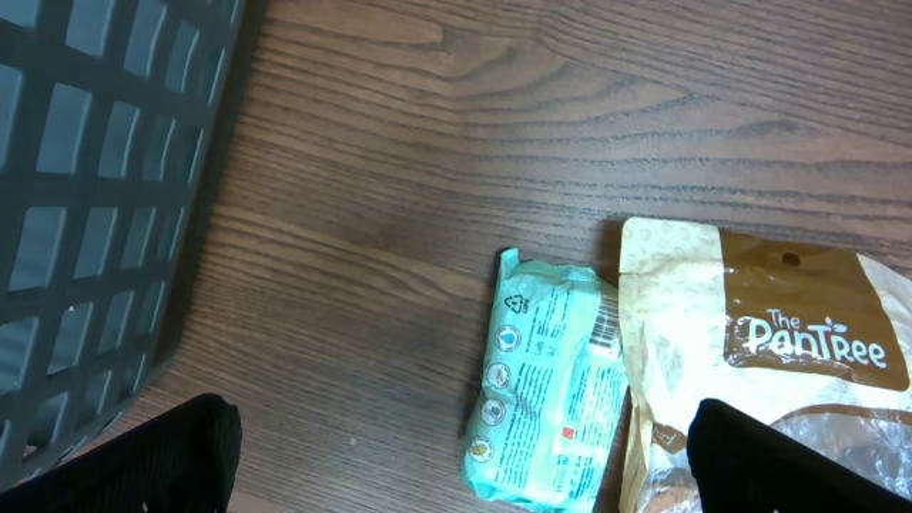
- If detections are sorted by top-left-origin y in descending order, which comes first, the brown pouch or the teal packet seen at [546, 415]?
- the teal packet
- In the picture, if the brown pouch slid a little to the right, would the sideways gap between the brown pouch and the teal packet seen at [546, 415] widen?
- yes
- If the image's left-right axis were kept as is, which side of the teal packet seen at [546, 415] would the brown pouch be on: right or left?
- right
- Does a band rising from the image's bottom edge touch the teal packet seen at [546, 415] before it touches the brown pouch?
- yes
